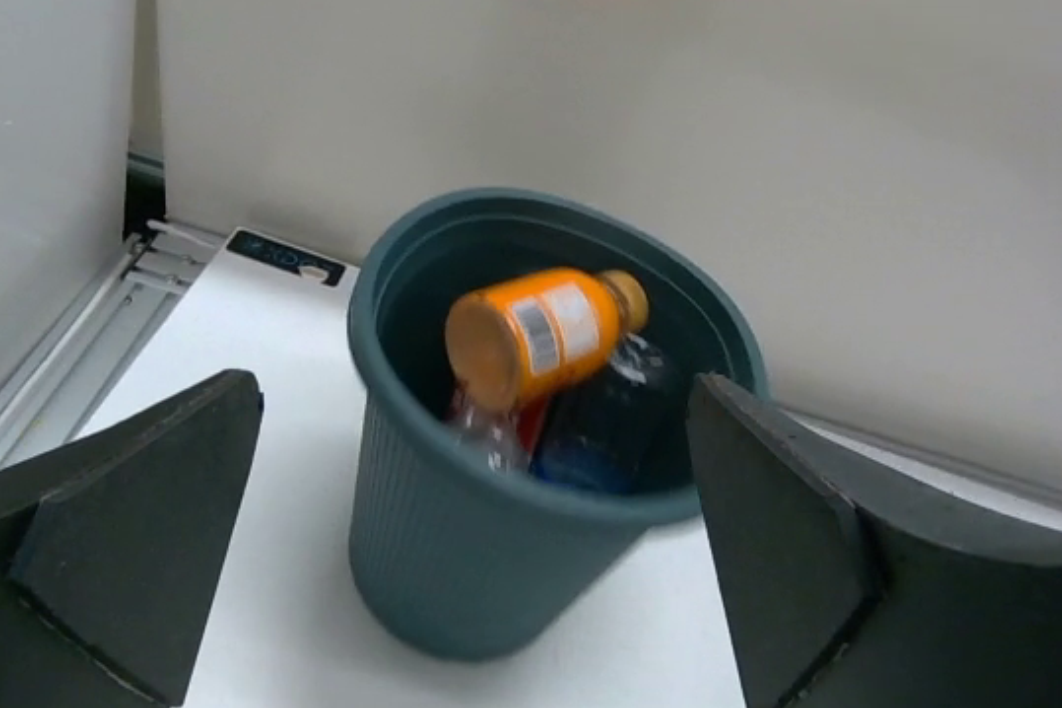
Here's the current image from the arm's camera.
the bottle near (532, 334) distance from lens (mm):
397
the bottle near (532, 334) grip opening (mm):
61
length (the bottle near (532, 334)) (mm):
120
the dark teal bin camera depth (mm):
393
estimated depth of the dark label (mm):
732
